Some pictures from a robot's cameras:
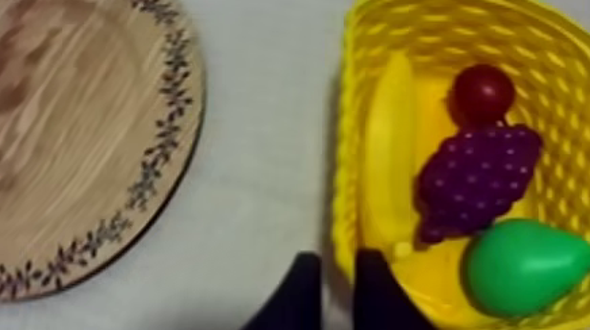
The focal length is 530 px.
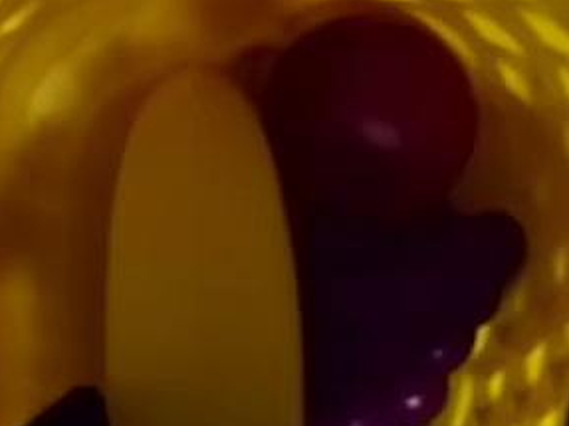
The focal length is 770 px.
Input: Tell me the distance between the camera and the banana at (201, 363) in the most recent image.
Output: 0.113 m
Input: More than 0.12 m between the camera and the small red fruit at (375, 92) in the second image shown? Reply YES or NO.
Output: YES
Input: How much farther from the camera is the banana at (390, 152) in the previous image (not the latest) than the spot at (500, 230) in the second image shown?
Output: 0.141 m
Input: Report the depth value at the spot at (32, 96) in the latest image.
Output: 0.171 m
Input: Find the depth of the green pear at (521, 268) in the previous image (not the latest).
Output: 0.275 m
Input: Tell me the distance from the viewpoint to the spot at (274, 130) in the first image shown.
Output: 0.378 m
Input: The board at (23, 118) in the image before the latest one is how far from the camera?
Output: 0.373 m
